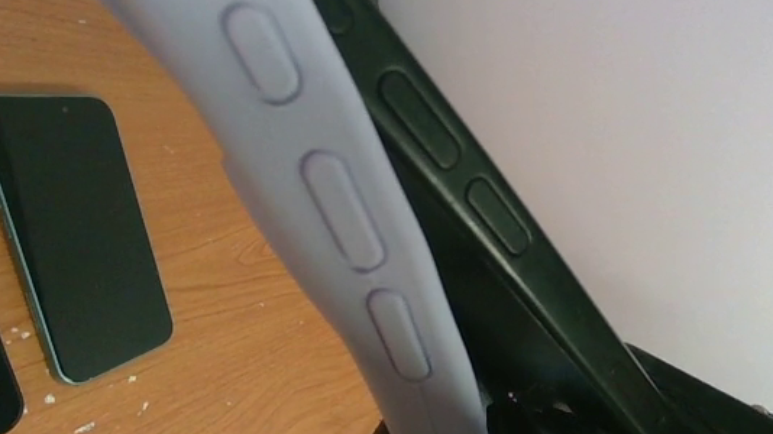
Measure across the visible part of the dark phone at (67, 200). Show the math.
True size ≈ 14.5 cm
Edge pixels: (37, 96), (115, 366)
Apparent size = √((115 − 37)² + (366 − 96)²) = 281 px
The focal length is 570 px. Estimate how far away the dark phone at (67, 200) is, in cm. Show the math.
Depth = focal length × true size / apparent size = 570 × 14.5 / 281 = 29.4 cm
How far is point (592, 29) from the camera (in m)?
0.647
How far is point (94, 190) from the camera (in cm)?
30.5
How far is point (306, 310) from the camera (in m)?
0.468
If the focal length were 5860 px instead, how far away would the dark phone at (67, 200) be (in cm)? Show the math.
Depth = focal length × true size / apparent size = 5860 × 14.5 / 281 = 302.4 cm
